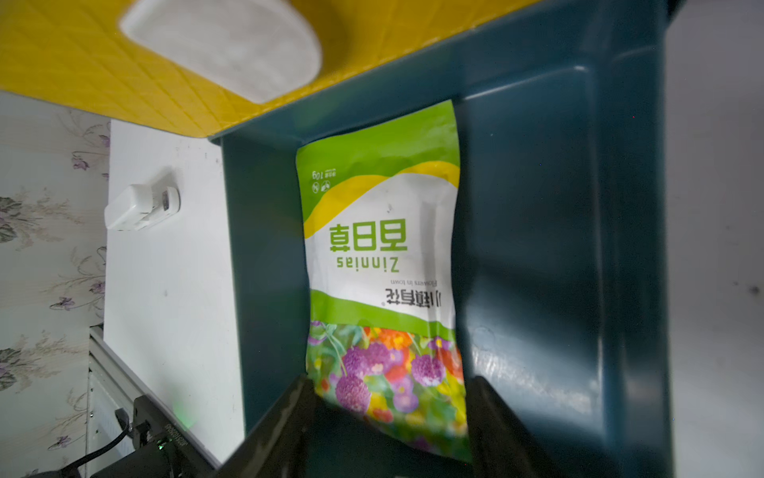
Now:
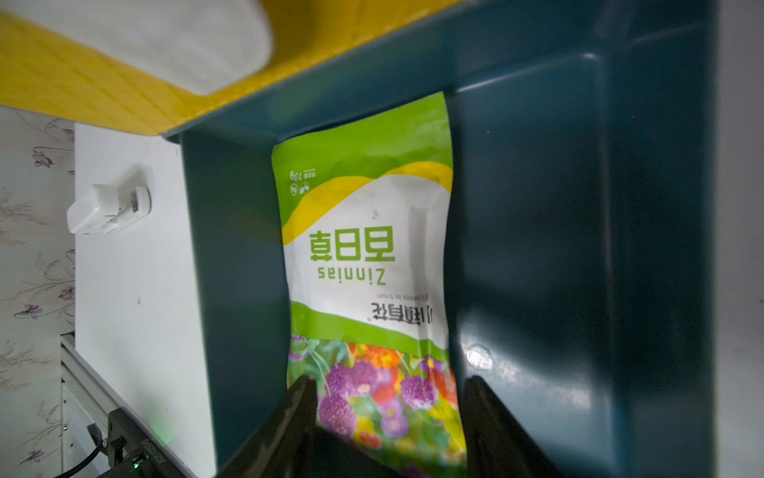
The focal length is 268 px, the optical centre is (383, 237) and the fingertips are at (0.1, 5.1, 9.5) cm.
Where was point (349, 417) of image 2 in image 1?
[363, 394]
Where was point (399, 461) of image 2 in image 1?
[409, 434]
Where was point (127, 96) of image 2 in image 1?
[192, 104]
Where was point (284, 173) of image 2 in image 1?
[307, 173]
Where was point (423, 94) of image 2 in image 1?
[434, 102]
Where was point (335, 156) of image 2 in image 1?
[354, 157]
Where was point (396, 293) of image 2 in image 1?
[408, 279]
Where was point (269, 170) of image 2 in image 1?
[293, 170]
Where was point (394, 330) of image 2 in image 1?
[406, 313]
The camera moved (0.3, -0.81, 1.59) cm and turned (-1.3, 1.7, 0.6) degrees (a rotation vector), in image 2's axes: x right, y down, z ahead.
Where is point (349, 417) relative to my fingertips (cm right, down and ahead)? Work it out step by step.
Same point in image 1: (363, 394)
Lens distortion: small
Without the rotation = (363, 394) rotated by (1.3, -1.7, -0.6) degrees = (357, 387)
Disparity in y = 387 - 417 = -30 px
Pixels from centre = 387 - 237 = 150 px
Depth = (focal length * move down - pixels from centre * move ahead) / disparity = (268 * (-0.81) - 150 * 1.59) / (-30) = (-217.08 - 238.5) / (-30) = -455.58 / (-30) = 15.2 cm
Right of the camera ~ -1.9 cm
Down from the camera ~ 9.5 cm
From the fingertips = (right, down, depth) - fingertips = (-1.9, 9.5, 15.2) - (0.1, 5.1, 9.5) = (-2.0, 4.4, 5.7) cm
Is that point where the fingertips would close? no
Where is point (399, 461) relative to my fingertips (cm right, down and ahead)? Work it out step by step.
Same point in image 1: (409, 434)
Lens distortion: small
Without the rotation = (409, 434) rotated by (1.3, -1.7, -0.6) degrees = (403, 424)
Disparity in y = 424 - 461 = -37 px
Pixels from centre = 424 - 237 = 187 px
Depth = (focal length * move down - pixels from centre * move ahead) / disparity = (268 * (-0.81) - 187 * 1.59) / (-37) = (-217.08 - 297.33) / (-37) = -514.41 / (-37) = 13.9 cm
Right of the camera ~ 0.8 cm
Down from the camera ~ 10.8 cm
From the fingertips = (right, down, depth) - fingertips = (0.8, 10.8, 13.9) - (0.1, 5.1, 9.5) = (0.7, 5.7, 4.4) cm
Is that point where the fingertips would close? no
